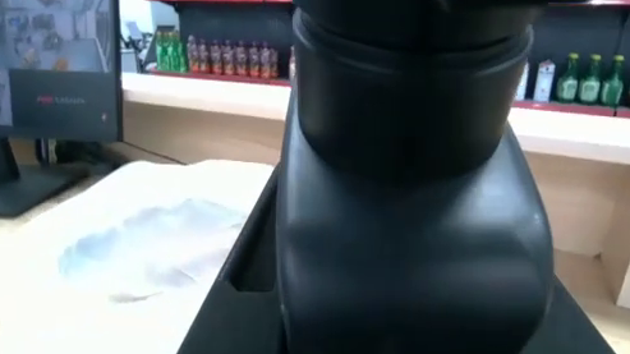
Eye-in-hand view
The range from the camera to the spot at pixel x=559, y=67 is 1655 mm.
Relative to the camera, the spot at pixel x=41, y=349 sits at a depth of 312 mm.
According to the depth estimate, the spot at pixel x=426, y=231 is 59 mm from the camera.
